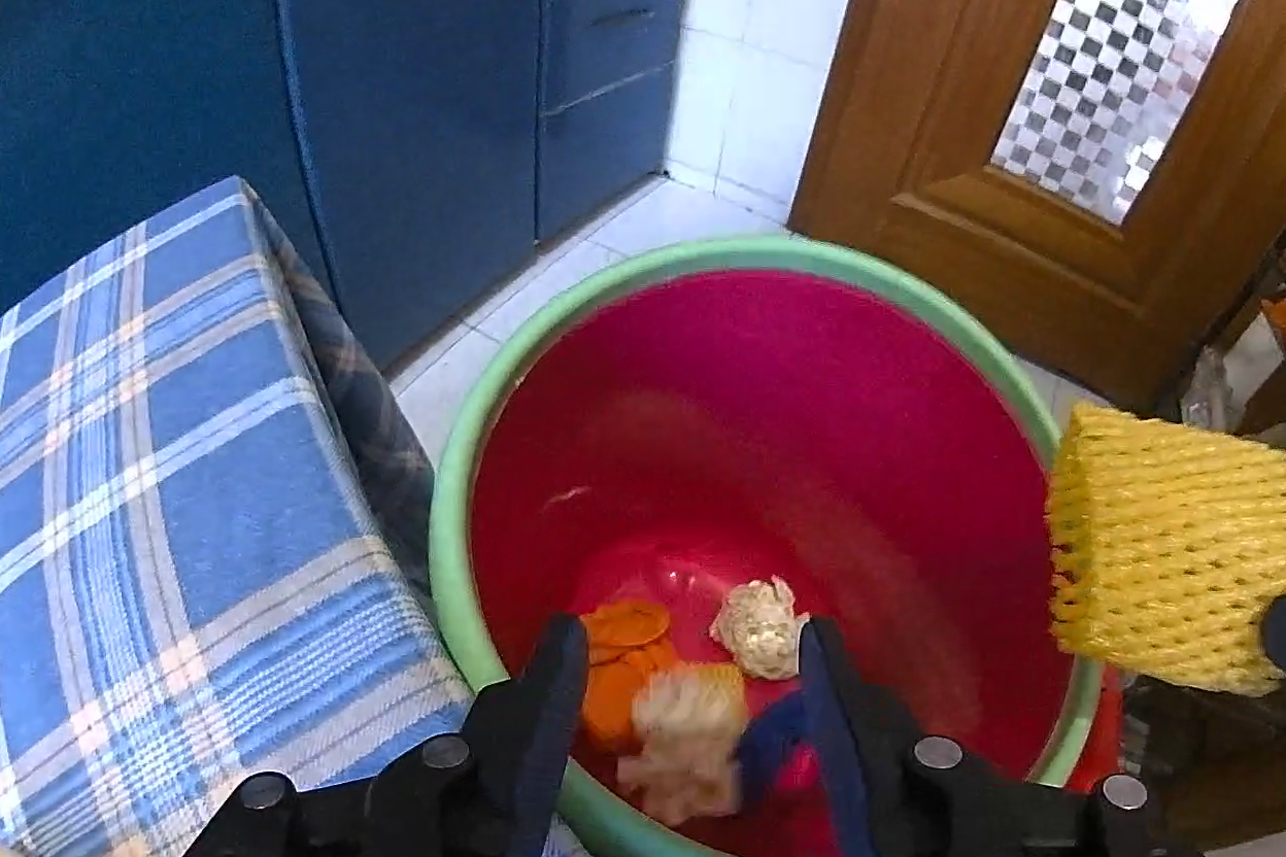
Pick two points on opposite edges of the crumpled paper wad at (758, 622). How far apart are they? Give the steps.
Physical size ≈ 6.4 cm
Edge pixels: (748, 676), (767, 581)
Size in pixels = √((767 − 748)² + (676 − 581)²) = 97 px
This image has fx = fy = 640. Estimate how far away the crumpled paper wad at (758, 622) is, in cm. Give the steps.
Distance = focal length × physical size / size in pixels = 640 × 6.4 / 97 = 42.2 cm
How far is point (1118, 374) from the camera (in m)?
0.990
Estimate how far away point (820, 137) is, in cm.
96.9
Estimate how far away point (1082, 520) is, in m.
0.135
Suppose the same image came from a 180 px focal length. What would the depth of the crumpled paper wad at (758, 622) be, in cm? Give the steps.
Distance = focal length × physical size / size in pixels = 180 × 6.4 / 97 = 11.9 cm
